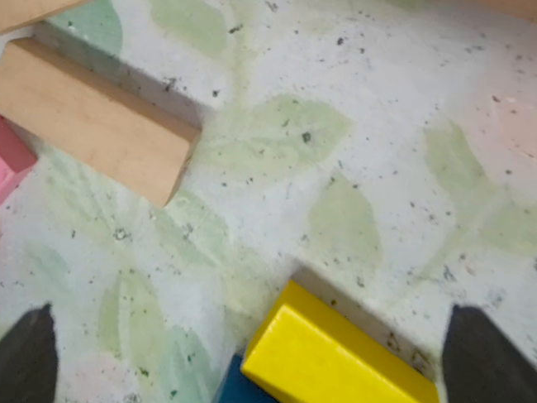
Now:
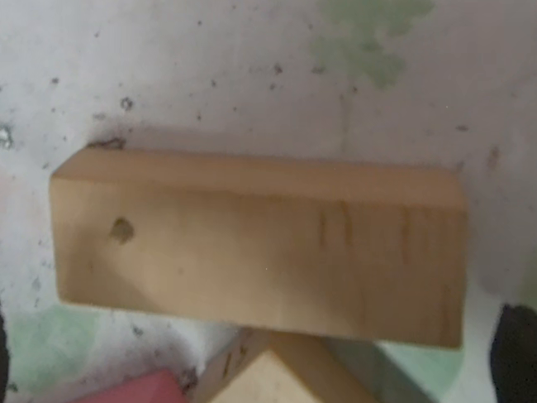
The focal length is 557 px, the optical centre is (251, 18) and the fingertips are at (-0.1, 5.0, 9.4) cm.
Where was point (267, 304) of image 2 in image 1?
out of view
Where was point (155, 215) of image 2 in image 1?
out of view
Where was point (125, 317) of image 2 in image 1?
out of view
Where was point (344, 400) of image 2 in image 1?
[59, 62]
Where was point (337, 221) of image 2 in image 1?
out of view
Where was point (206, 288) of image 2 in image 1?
out of view
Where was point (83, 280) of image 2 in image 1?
out of view
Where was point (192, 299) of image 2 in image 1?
out of view
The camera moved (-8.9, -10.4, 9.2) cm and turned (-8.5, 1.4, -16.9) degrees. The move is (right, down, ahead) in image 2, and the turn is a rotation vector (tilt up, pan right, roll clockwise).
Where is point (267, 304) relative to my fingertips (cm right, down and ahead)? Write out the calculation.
Same point in image 1: out of view, so can't triangulate
Estimated depth ≈ 10.1 cm
Right of the camera ≈ 0.3 cm
Down from the camera ≈ 4.8 cm
Offset = (right, down, depth) - fingertips = (0.3, 4.8, 10.1) - (-0.1, 5.0, 9.4) = (0.4, -0.2, 0.7) cm
Between the fingers? maybe
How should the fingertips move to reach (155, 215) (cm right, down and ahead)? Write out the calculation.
Same point in image 1: out of view, so can't triangulate
Estimated depth ≈ 10.2 cm
Right of the camera ≈ -1.8 cm
Down from the camera ≈ 3.4 cm
Offset = (right, down, depth) - fingertips = (-1.8, 3.4, 10.2) - (-0.1, 5.0, 9.4) = (-1.7, -1.6, 0.8) cm
Between the fingers? maybe
